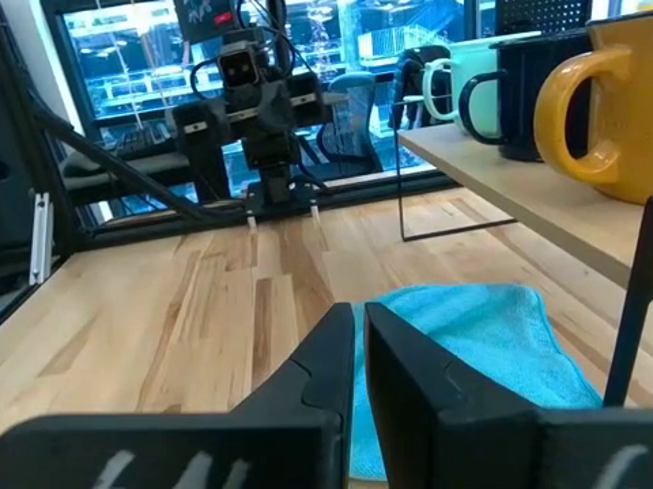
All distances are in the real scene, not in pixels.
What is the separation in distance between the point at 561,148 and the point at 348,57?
3676mm

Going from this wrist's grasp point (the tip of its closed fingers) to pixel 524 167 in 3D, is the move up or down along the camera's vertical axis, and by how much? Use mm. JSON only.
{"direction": "up", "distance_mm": 78}

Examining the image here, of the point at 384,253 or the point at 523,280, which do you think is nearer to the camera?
the point at 523,280

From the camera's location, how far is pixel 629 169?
0.237 metres

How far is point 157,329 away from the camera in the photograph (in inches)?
18.87

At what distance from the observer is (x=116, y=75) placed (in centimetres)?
344.7

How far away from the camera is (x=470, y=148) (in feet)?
1.366

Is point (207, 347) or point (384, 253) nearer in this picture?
point (207, 347)

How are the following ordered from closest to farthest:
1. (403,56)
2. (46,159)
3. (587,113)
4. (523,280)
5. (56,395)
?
(587,113) → (56,395) → (523,280) → (46,159) → (403,56)

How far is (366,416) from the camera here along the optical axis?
320mm

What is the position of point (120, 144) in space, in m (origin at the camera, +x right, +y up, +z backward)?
(-0.617, 0.299, -1.308)

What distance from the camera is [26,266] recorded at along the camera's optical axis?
28.45 inches

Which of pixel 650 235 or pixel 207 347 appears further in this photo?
pixel 207 347

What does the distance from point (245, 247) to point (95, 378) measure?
29.8 centimetres

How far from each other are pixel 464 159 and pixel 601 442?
37.4 cm

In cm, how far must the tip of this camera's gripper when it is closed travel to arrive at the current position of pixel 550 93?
19.2

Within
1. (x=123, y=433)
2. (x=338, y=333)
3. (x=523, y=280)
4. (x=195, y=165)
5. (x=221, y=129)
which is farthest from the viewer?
(x=195, y=165)

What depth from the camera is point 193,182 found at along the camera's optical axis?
1.098 metres

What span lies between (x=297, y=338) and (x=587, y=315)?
26.7 cm

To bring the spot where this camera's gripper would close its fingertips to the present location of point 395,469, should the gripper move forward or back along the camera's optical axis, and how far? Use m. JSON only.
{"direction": "back", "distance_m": 0.032}

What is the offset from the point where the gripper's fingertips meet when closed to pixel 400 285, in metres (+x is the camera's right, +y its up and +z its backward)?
(0.074, -0.028, -0.388)

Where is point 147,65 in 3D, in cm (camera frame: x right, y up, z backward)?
(-139.1, 138.8, -339.6)

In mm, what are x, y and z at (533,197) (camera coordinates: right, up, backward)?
(131, 30, -280)

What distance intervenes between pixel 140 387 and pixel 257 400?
14.88 inches

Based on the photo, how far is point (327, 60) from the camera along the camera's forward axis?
141.60 inches

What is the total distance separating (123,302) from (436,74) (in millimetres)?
454

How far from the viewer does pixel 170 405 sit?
363mm
